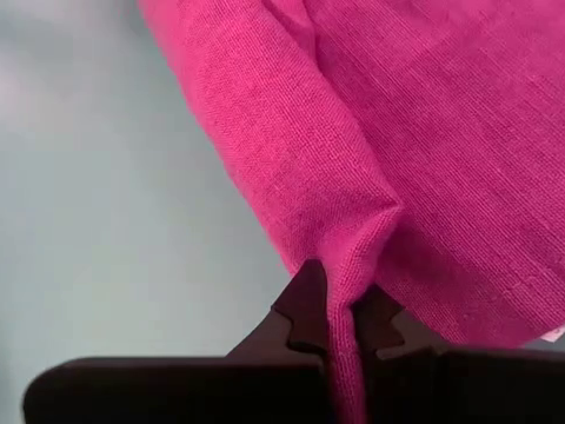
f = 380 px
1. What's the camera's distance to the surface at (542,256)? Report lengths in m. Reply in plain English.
Around 0.114 m.
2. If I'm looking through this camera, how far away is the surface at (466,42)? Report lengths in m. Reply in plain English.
The depth is 0.141 m.
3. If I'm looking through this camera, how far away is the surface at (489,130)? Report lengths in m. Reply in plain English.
It's roughly 0.131 m from the lens.
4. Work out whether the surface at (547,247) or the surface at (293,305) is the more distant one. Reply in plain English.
The surface at (547,247) is farther.
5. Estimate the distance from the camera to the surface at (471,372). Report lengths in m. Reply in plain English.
Somewhere near 0.036 m.
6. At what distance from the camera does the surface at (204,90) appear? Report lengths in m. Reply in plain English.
Roughly 0.148 m from the viewpoint.
